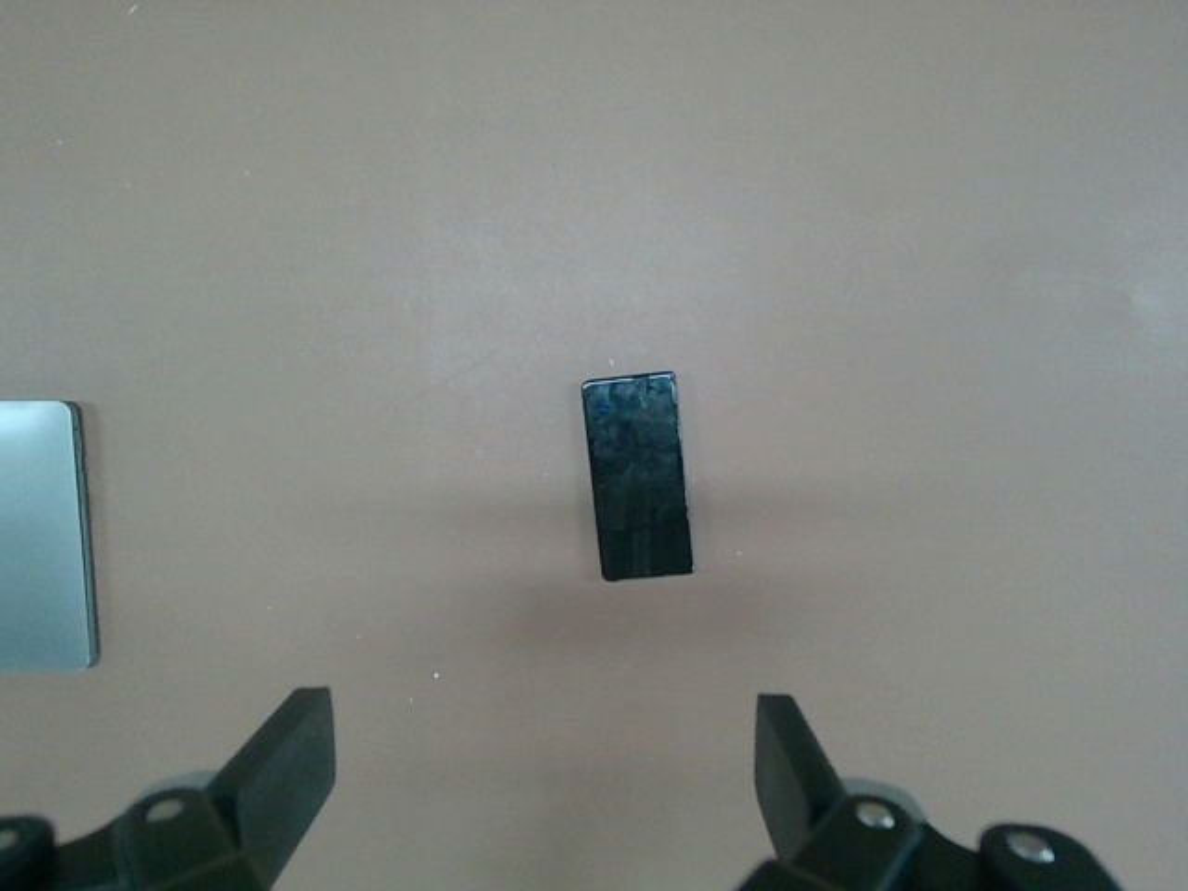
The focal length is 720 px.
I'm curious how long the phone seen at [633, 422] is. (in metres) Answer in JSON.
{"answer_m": 0.155}
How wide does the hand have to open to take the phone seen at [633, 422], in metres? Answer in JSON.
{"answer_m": 0.070}
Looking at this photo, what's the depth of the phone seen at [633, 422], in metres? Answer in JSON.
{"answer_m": 0.548}
